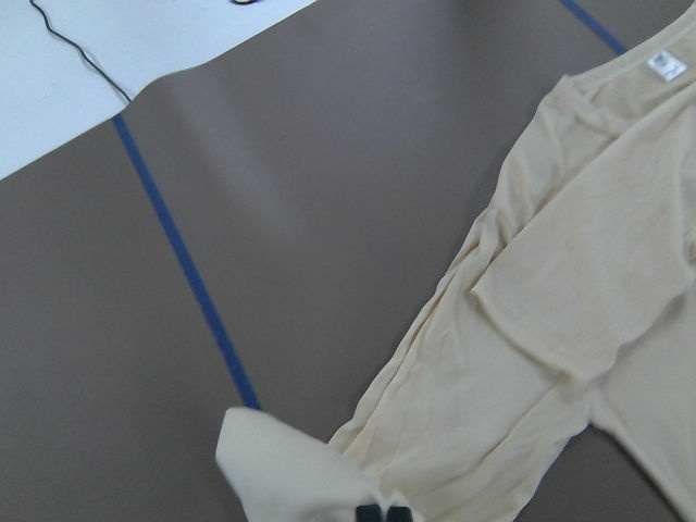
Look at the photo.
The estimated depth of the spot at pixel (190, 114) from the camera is 46.2cm.
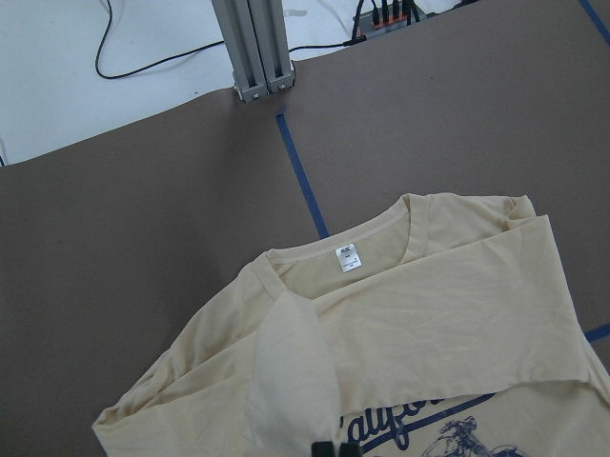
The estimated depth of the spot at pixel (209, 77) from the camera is 66.1cm.
